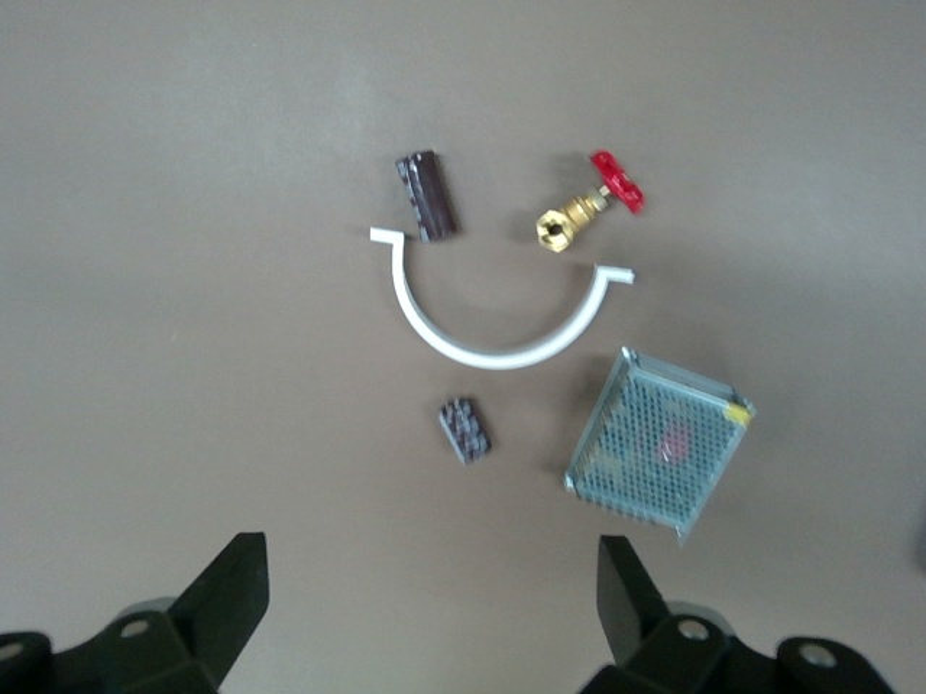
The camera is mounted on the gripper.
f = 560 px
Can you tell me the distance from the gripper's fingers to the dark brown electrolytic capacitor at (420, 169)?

The dark brown electrolytic capacitor at (420, 169) is 30.8 centimetres away.

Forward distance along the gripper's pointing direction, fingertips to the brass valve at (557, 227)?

About 26.3 centimetres.

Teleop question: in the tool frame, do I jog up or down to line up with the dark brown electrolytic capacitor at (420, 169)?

For pointing at the dark brown electrolytic capacitor at (420, 169), the required vertical shift in the gripper frame is up.

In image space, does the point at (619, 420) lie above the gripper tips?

Yes.

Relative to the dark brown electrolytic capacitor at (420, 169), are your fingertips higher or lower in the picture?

The fingertips are lower in the picture.

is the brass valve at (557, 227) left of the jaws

no

